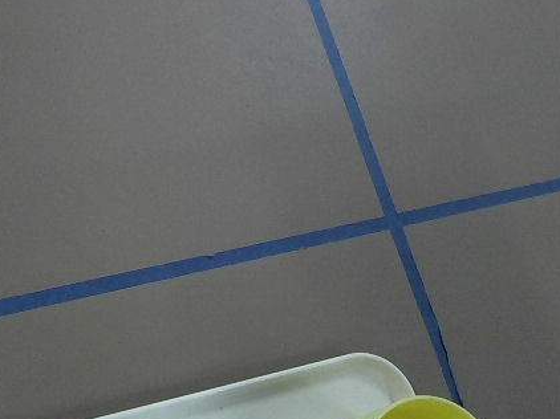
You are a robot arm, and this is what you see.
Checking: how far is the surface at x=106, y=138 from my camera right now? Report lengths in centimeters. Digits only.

39.4

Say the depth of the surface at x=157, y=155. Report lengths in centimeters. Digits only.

40.0

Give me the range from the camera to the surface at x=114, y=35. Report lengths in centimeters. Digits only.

42.2

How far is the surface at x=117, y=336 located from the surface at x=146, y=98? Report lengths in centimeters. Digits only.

16.0

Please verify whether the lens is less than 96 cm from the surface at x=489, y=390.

Yes.

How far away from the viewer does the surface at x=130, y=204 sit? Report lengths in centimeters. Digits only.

38.3

